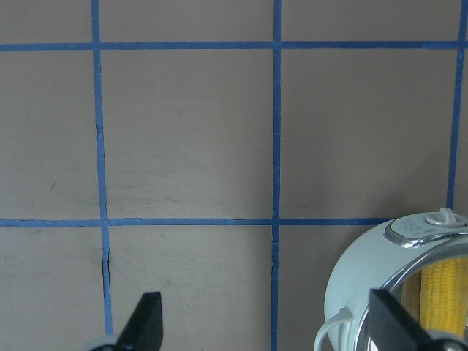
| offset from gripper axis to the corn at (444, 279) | 22.4 centimetres right, then 8.3 centimetres down |
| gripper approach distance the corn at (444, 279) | 21.5 centimetres |
